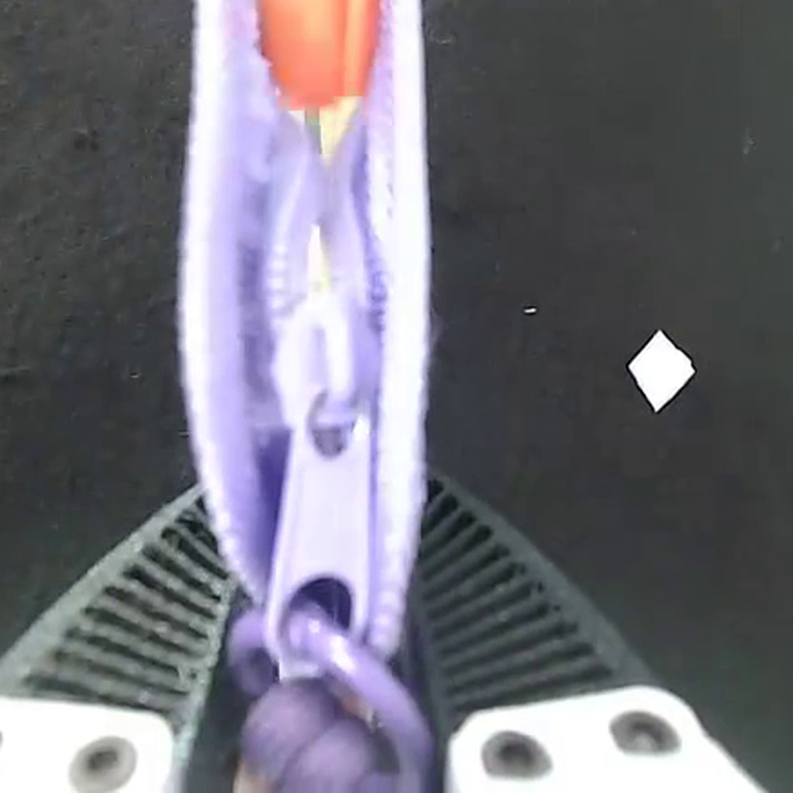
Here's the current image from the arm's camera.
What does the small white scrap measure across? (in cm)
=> 2.4 cm
